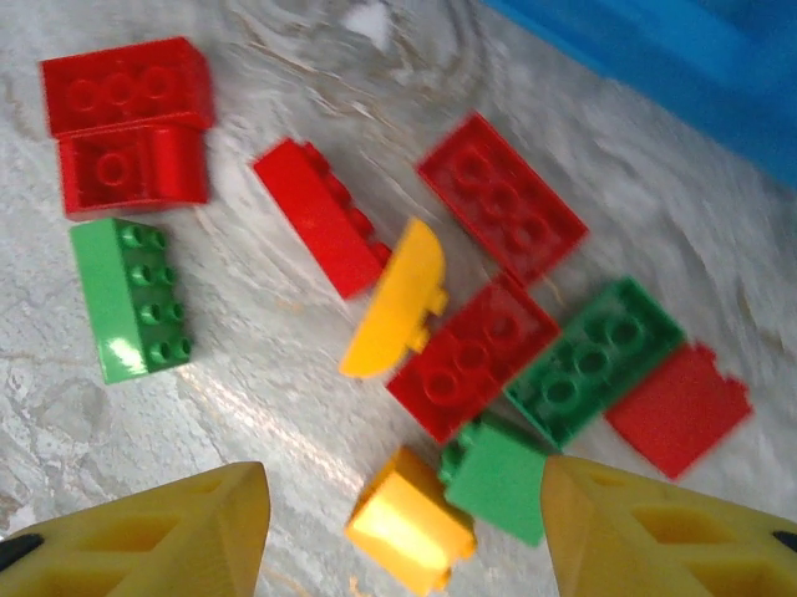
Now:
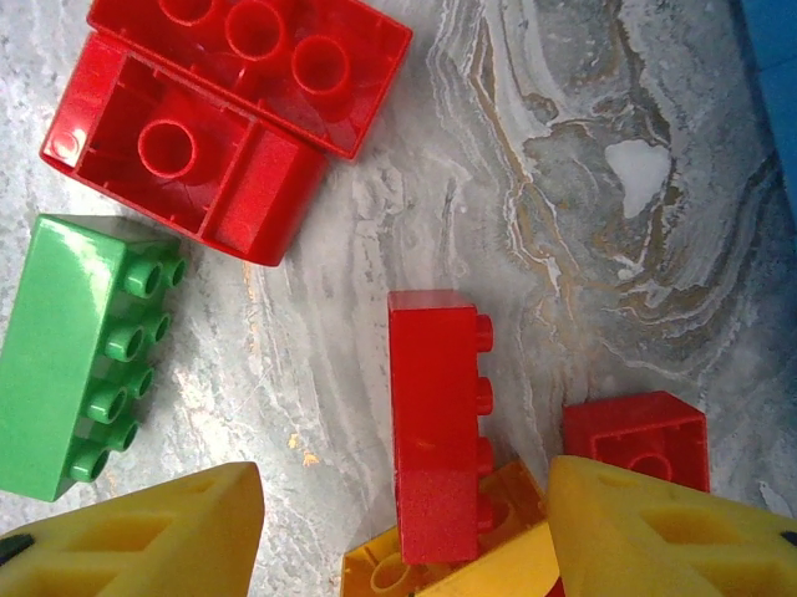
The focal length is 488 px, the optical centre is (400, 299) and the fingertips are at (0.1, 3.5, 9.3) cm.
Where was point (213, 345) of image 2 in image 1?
[205, 274]
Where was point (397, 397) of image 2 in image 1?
[283, 208]
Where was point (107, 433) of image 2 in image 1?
[163, 333]
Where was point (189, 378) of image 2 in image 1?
[204, 301]
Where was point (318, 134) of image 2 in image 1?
[173, 113]
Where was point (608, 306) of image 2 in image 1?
[407, 104]
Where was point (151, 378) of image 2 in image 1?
[181, 309]
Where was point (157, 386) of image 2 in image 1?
[190, 316]
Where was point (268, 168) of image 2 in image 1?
[162, 147]
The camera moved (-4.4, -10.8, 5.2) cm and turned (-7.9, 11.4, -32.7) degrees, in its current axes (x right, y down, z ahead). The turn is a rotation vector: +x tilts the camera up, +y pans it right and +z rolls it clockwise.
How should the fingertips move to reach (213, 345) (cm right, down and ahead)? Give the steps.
Match in image 1: (205, 274)
Lens distortion: small
With the camera's turn undone = (205, 274) rotated by (7.9, -11.4, 32.7) degrees = (150, 57)
Shift in y = 57 - 345 = -288 px
Pixels from centre = 57 - 299 = -242 px
Depth = (focal length * move down - pixels from centre * move ahead) / shift = (488 * (-10.8) - (-242) * 5.2) / (-288) = (-5270.4 - (-1258.4)) / (-288) = -4012 / (-288) = 13.9 cm
Right of the camera = (x - centre x) * depth / focal length = (213 - 400) * 13.9 / 488 = -5.3 cm
Down from the camera = (y - centre y) * depth / focal length = (345 - 299) * 13.9 / 488 = 1.3 cm
From the fingertips = (right, down, depth) - fingertips = (-5.3, 1.3, 13.9) - (0.1, 3.5, 9.3) = (-5.4, -2.2, 4.6) cm
Would closing now pinch that exact spot? no
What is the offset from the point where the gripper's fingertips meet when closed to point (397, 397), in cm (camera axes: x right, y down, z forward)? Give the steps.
Match in image 1: (283, 208)
Lens distortion: small
With the camera's turn undone = (283, 208) rotated by (7.9, -11.4, 32.7) degrees = (269, 48)
Shift in y = 48 - 397 = -349 px
Pixels from centre = 48 - 299 = -251 px
Depth = (focal length * move down - pixels from centre * move ahead) / shift = (488 * (-10.8) - (-251) * 5.2) / (-349) = (-5270.4 - (-1305.2)) / (-349) = -3965.2 / (-349) = 11.4 cm
Right of the camera = (x - centre x) * depth / focal length = (397 - 400) * 11.4 / 488 = -0.1 cm
Down from the camera = (y - centre y) * depth / focal length = (397 - 299) * 11.4 / 488 = 2.3 cm
From the fingertips = (right, down, depth) - fingertips = (-0.1, 2.3, 11.4) - (0.1, 3.5, 9.3) = (-0.2, -1.2, 2.1) cm
Would closing now pinch that exact spot? no
